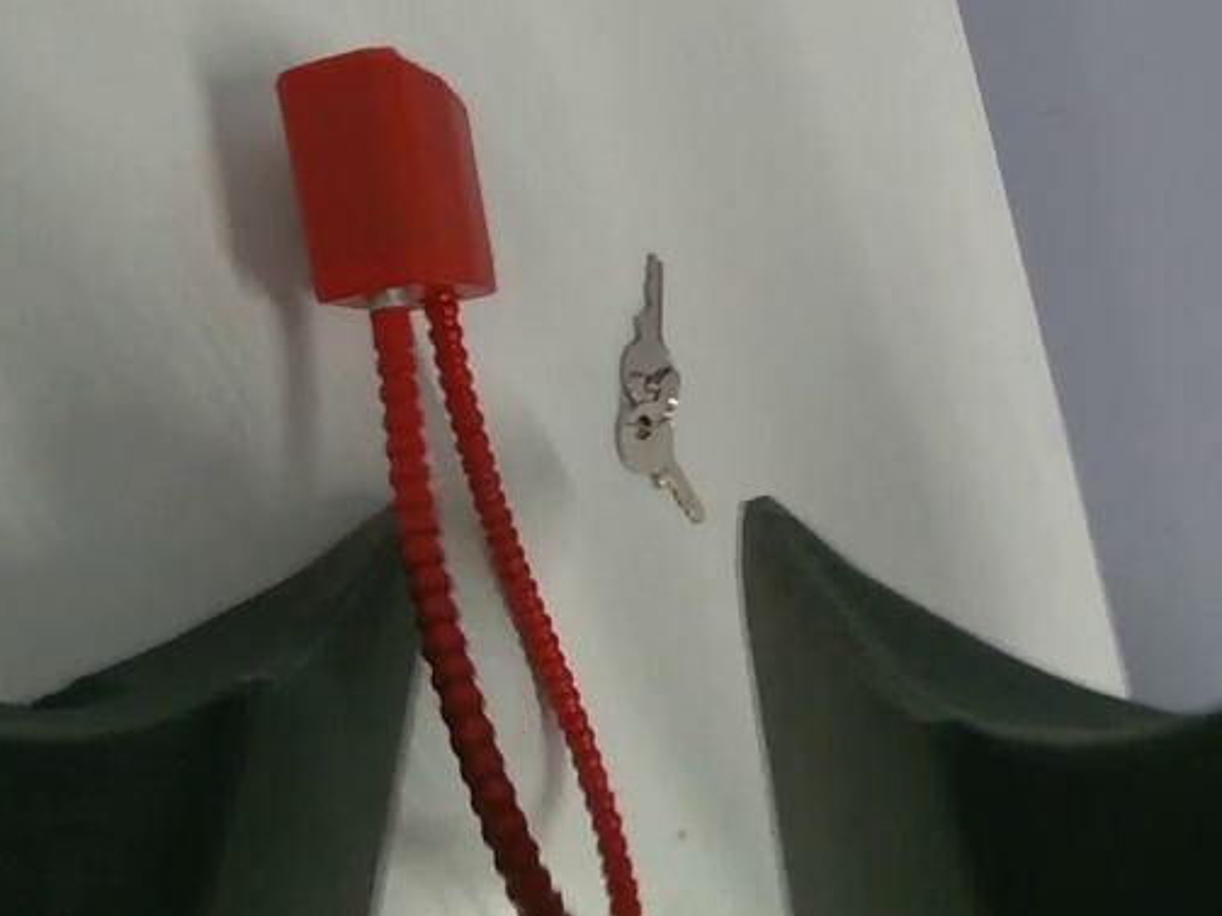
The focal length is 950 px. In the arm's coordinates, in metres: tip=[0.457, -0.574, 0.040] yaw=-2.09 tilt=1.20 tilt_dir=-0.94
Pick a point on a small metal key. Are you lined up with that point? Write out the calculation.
Small metal key: at (652, 382)
Where the gripper would land, going straight down: (507, 516)
Gap right in the image ~ 0.037 m
Gap up in the image ~ 0.027 m
Image right, in the arm's axes = (cos(yaw), sin(yaw)) = (cos(-2.09), sin(-2.09)) = (-0.496, -0.868)
Image up, in the arm's axes = (-sin(yaw), cos(yaw)) = (0.868, -0.496)
Move = gap right * image right + gap up * image up = 0.037 * (-0.496, -0.868) + 0.027 * (0.868, -0.496) = (0.005, -0.046) m
New position = tip + move = (0.457, -0.574) + (0.005, -0.046) = (0.462, -0.620) m
Length of the move = sqrt(0.005**2 + (-0.046)**2) = 0.046 m
Lined up (within 0.02 m)? 0.046 >= 0.02, so no
